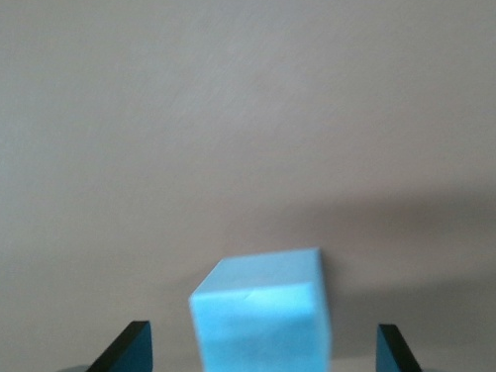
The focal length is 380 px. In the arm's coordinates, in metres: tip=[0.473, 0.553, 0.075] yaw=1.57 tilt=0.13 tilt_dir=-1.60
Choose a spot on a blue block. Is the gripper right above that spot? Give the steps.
Blue block: pixel (263, 324)
Going straight down, the gripper lands at: (272, 320)
Error right in the picture ≈ -0.003 m
Error up in the picture ≈ -0.002 m
Picture right, in the arm's axes = (cos(yaw), sin(yaw)) = (cos(1.57), sin(1.57)) = (0.001, 1.000)
Picture up, in the arm's axes = (-sin(yaw), cos(yaw)) = (-1.000, 0.001)
Move = error right · picture right + error up · picture up = -0.003 · (0.001, 1.000) + (-0.002) · (-1.000, 0.001) = (0.002, -0.003) m
New position = tip + move = (0.473, 0.553) + (0.002, -0.003) = (0.475, 0.550) m
Distance to move = √(0.002² + (-0.003)²) = 0.004 m
Lined up (within 0.02 m)? 0.004 < 0.02, so yes
